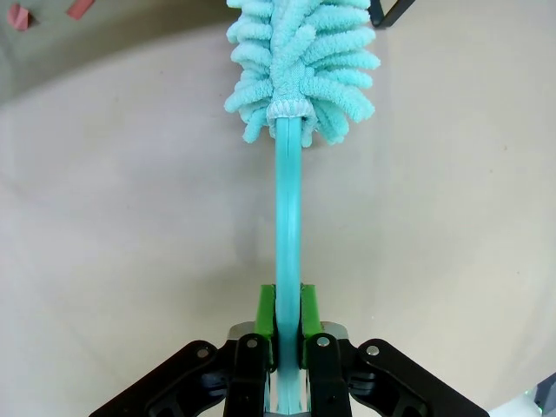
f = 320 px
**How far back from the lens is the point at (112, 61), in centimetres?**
about 19.1cm

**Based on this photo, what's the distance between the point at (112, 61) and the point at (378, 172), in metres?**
about 0.212m

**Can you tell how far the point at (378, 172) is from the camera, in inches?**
about 8.4in

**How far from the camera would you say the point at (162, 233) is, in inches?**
about 8.3in

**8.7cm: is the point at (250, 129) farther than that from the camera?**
yes

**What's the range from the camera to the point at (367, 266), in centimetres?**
about 22.3cm

